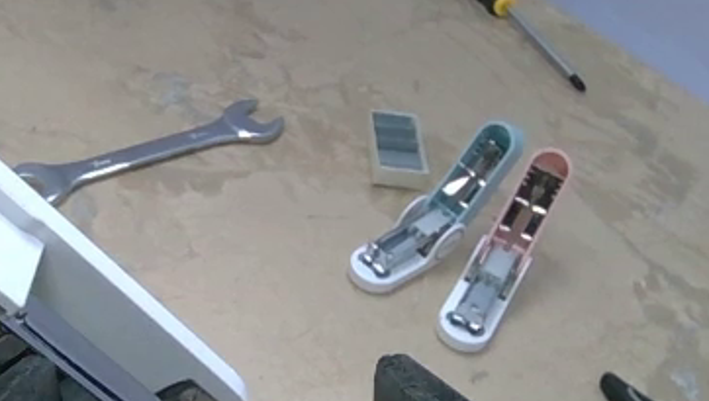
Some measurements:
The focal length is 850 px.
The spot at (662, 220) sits 54.2 cm from the camera.
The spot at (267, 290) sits 42.2 cm from the camera.
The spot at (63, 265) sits 14.2 cm from the camera.
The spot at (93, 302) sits 14.6 cm from the camera.
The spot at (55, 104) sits 49.1 cm from the camera.
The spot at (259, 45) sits 58.7 cm from the camera.
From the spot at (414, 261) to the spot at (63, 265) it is 32.2 cm.
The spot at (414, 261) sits 45.3 cm from the camera.
